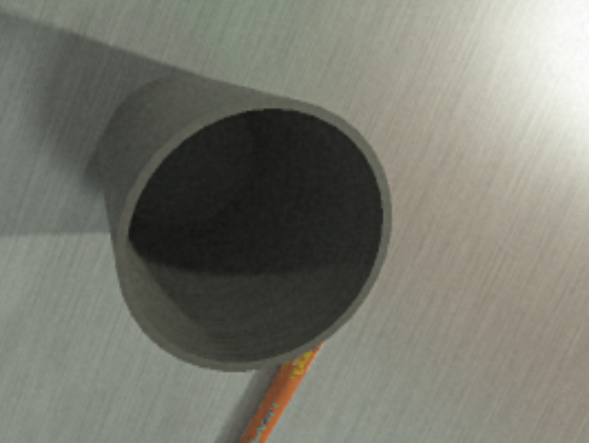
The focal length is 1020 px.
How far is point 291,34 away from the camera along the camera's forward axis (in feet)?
1.181

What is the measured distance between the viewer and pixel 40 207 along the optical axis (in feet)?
1.140

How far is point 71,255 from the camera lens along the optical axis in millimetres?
359

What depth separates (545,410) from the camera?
0.472 meters

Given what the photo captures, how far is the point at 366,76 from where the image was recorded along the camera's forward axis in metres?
0.378

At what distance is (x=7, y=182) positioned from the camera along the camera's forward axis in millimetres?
339

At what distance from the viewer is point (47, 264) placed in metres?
0.356
